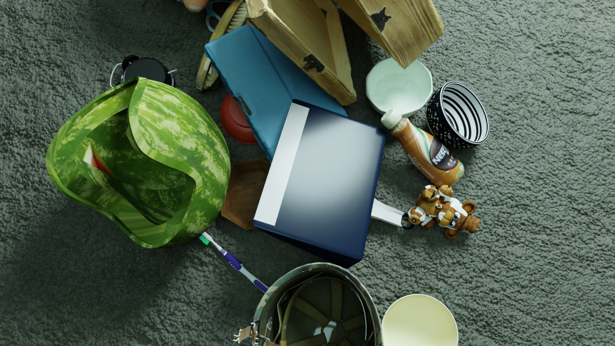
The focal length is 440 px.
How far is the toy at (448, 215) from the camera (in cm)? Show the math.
Endpoints: (416, 200), (478, 224)
True size ~ 11.4 cm
Size in pixels = sqrt((478 - 416)**2 + (224 - 200)**2) = 66 px
Depth = focal length * true size / size in pixels = 440 * 11.4 / 66 = 76.0 cm
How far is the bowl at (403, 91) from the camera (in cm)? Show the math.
Endpoints: (365, 87), (433, 87)
True size ~ 12.3 cm
Size in pixels = 433 - 365 = 68 px
Depth = focal length * true size / size in pixels = 440 * 12.3 / 68 = 79.6 cm
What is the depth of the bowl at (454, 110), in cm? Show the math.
Endpoints: (457, 81), (457, 148)
True size ~ 11.9 cm
Size in pixels = 148 - 81 = 67 px
Depth = focal length * true size / size in pixels = 440 * 11.9 / 67 = 78.1 cm
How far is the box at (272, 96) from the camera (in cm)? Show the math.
Endpoints: (206, 44), (272, 158)
True size ~ 22.7 cm
Size in pixels = sqrt((272 - 206)**2 + (158 - 44)**2) = 132 px
Depth = focal length * true size / size in pixels = 440 * 22.7 / 132 = 75.7 cm
